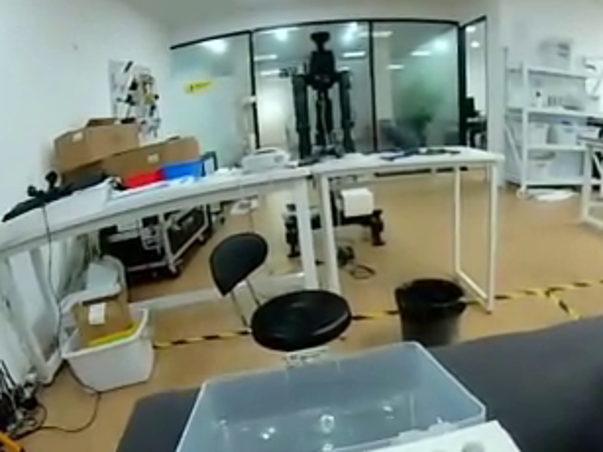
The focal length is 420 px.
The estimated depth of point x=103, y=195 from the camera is 1.65 metres.
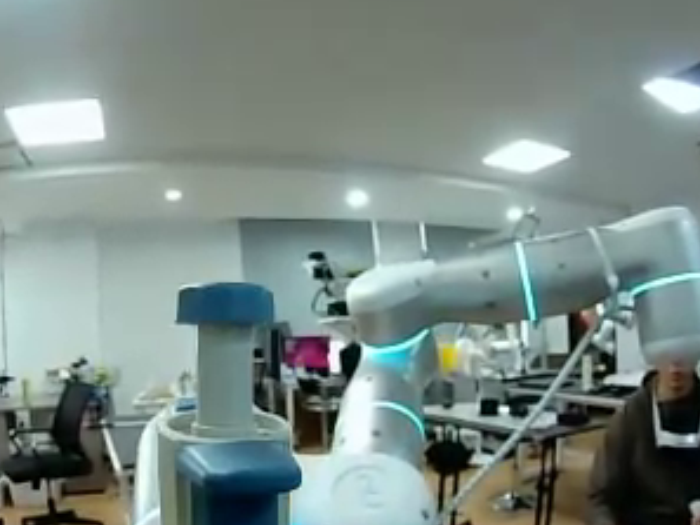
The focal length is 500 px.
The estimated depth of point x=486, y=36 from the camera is 2.43 metres.
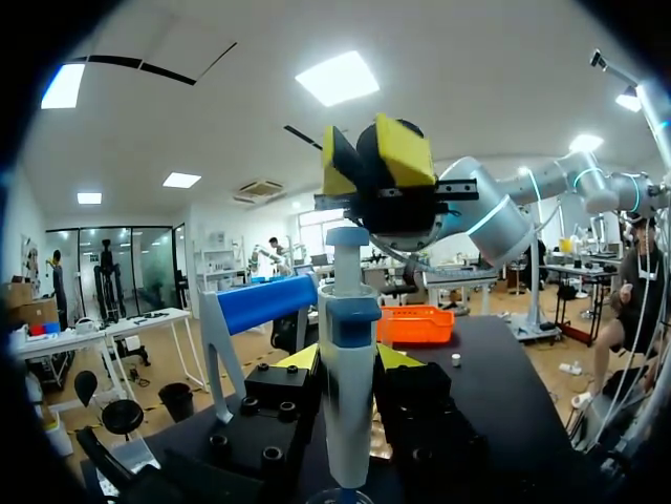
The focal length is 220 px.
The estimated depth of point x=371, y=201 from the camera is 0.17 metres.
